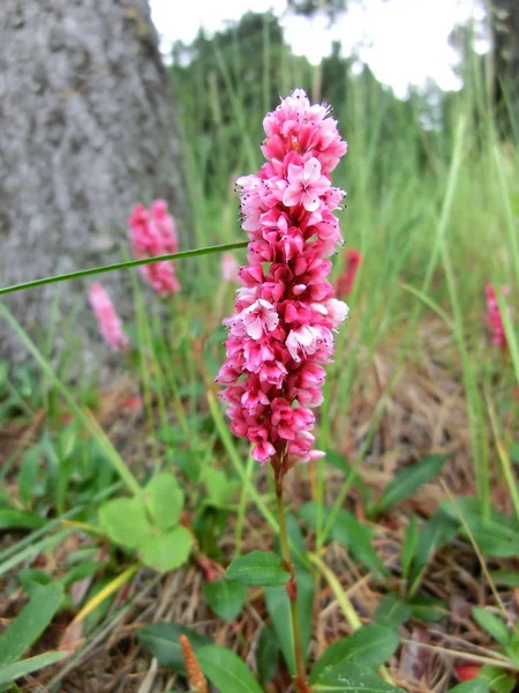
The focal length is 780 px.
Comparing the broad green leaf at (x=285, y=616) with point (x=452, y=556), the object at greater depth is point (x=452, y=556).
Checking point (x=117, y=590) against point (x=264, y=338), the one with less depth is point (x=264, y=338).
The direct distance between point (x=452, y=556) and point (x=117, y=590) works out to 3 inches.
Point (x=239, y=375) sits 5 inches from the camera.
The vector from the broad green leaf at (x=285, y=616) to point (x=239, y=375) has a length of 2 inches.
